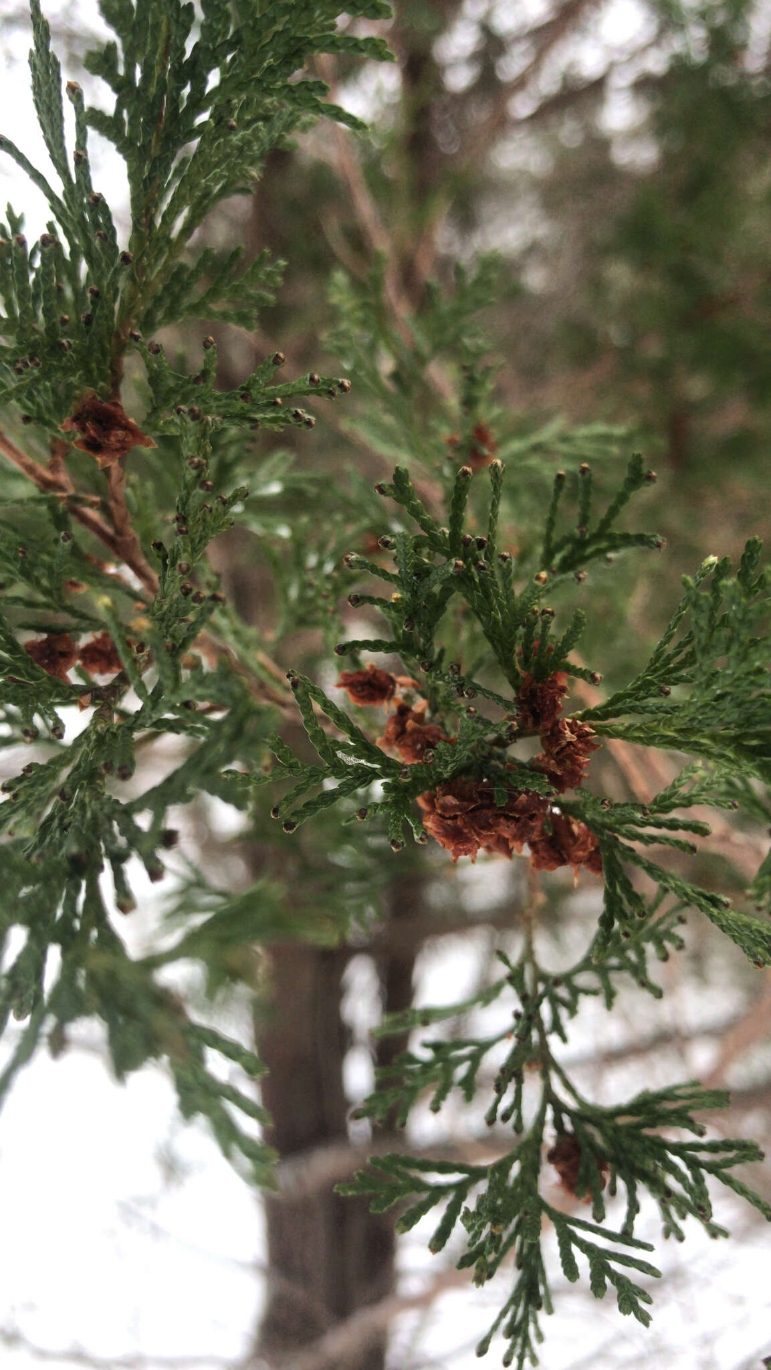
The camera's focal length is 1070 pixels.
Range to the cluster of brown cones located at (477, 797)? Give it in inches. It's 4.6 in away.
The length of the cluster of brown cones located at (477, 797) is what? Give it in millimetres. close to 34 mm
